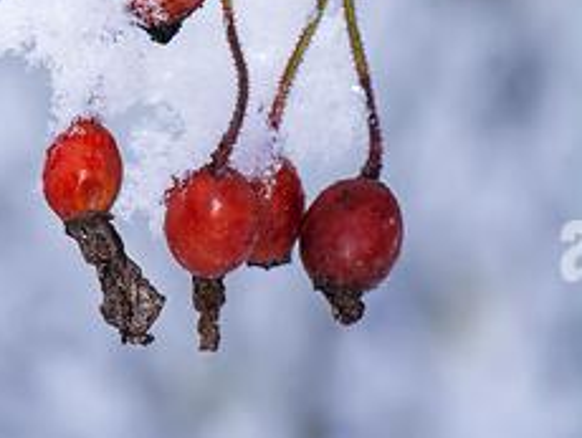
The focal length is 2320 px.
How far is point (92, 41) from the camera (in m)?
0.25
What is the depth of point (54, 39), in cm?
24.8
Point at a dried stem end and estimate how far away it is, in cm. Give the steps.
Location: (117, 279)
Endpoints: (84, 216), (150, 340)
Apparent span = sqrt((150 - 84)**2 + (340 - 216)**2) = 140 px
Physical span ~ 1.5 cm
Depth = focal length * physical span / apparent span = 2320 * 1.5 / 140 = 24.9 cm
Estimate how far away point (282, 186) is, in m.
0.26
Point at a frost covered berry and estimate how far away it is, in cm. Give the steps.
Location: (350, 241)
Endpoints: (337, 317), (363, 178)
Apparent span = sqrt((363 - 337)**2 + (317 - 178)**2) = 141 px
Physical span ~ 1.5 cm
Depth = focal length * physical span / apparent span = 2320 * 1.5 / 141 = 24.7 cm
